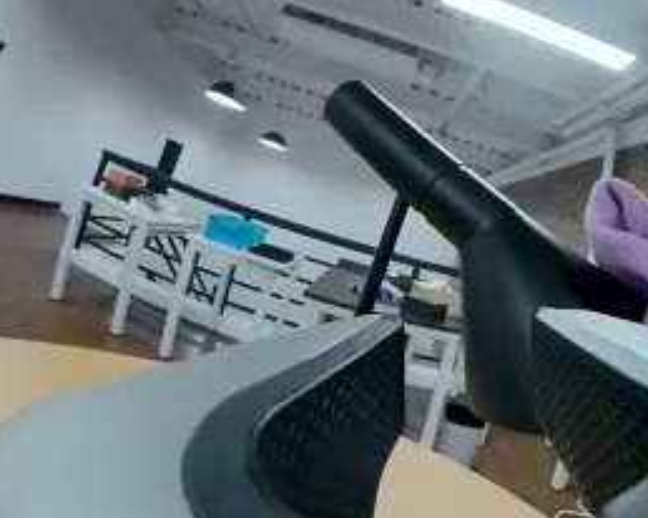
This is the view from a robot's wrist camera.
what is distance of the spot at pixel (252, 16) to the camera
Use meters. Maybe 3.81 m.
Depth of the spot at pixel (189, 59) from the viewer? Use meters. Roughly 5.15 m from the viewpoint.
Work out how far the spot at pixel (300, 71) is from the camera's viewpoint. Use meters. Roughly 4.29 m.
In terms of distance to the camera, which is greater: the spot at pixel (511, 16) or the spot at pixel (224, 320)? The spot at pixel (224, 320) is further away.
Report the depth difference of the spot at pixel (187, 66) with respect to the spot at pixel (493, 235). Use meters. About 5.04 m.
